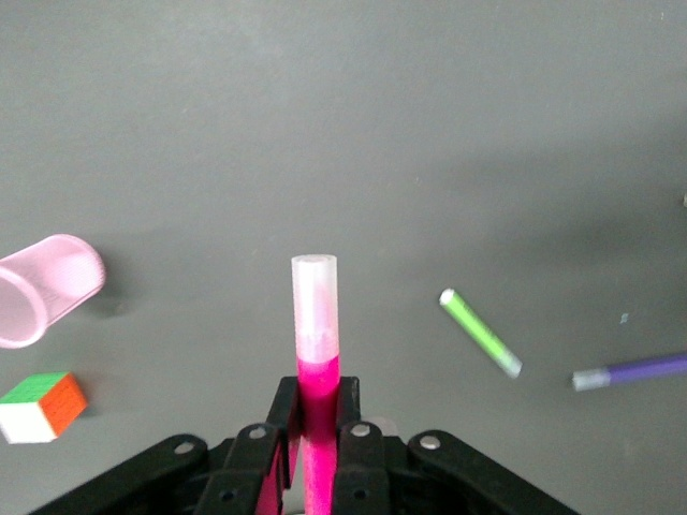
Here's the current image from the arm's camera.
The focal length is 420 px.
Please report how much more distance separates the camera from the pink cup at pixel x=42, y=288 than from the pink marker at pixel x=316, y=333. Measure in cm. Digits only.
25.7
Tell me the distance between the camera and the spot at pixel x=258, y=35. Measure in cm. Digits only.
36.9
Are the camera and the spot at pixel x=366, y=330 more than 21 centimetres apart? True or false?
true
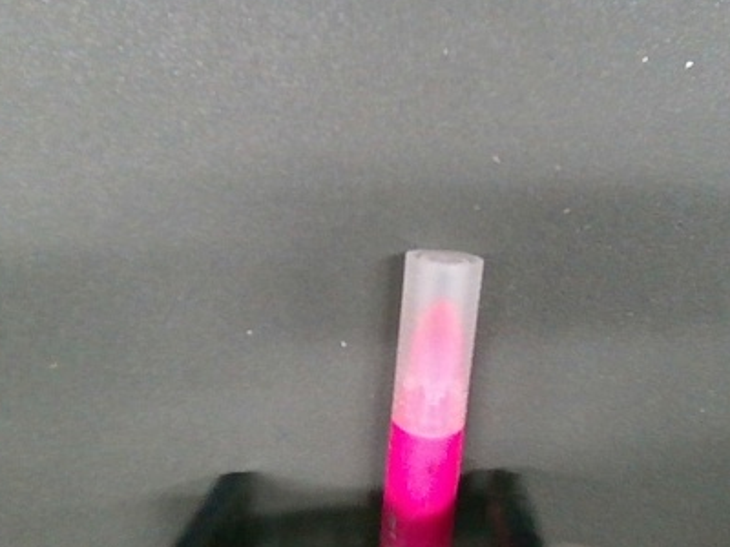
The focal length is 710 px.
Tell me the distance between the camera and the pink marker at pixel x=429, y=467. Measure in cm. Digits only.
14.3
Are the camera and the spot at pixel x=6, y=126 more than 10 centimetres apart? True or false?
true
